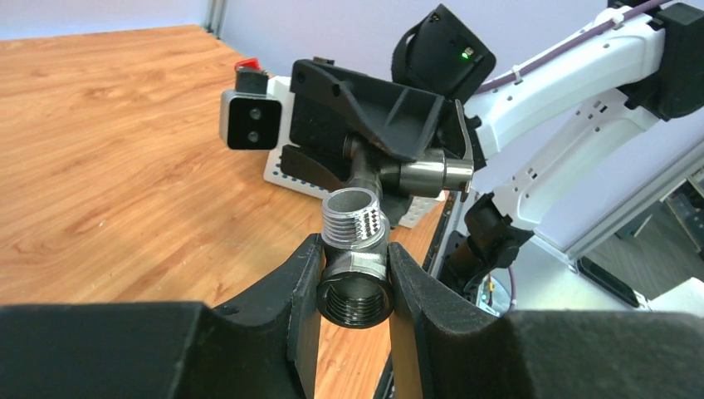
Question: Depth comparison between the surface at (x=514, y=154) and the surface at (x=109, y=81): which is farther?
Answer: the surface at (x=514, y=154)

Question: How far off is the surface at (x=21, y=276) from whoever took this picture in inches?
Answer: ~12.6 in

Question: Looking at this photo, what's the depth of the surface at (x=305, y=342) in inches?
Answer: ~3.7 in

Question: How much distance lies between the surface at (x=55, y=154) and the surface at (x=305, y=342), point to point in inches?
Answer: ~19.4 in

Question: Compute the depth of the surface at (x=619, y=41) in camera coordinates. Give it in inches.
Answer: ~12.6 in

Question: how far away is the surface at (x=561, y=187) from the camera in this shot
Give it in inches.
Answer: ~17.5 in

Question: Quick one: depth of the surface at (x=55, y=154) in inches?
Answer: ~16.7 in

